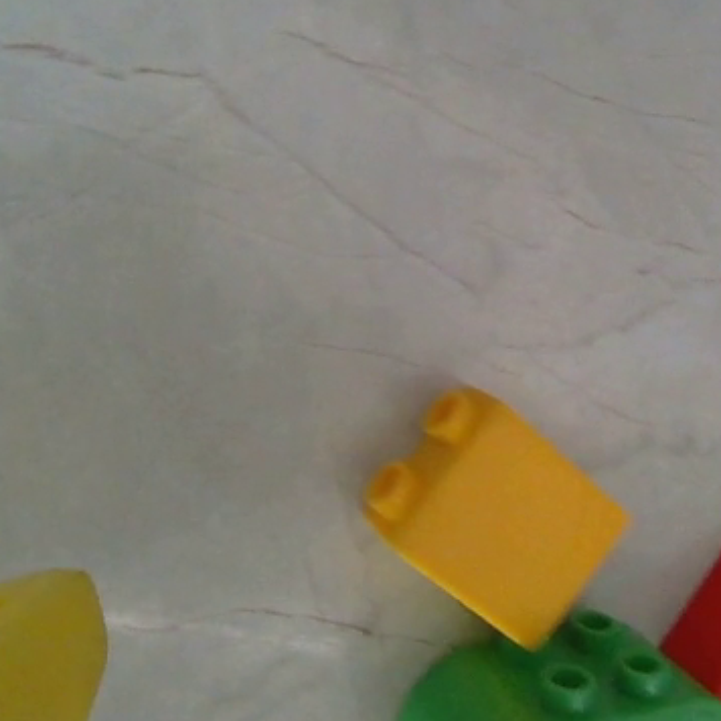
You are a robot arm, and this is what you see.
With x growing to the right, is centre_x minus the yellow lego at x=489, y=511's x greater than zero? No.
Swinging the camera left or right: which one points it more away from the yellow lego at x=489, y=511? Left.
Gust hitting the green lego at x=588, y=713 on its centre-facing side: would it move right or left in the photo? Right.
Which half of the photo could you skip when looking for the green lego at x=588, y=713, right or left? Left.
